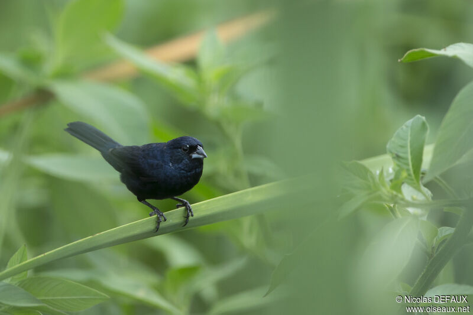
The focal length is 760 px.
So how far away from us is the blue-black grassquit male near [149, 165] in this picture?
approx. 50.4 centimetres
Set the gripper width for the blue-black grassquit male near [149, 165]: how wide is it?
approx. 4.0 centimetres
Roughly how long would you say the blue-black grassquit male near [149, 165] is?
approx. 9.4 centimetres
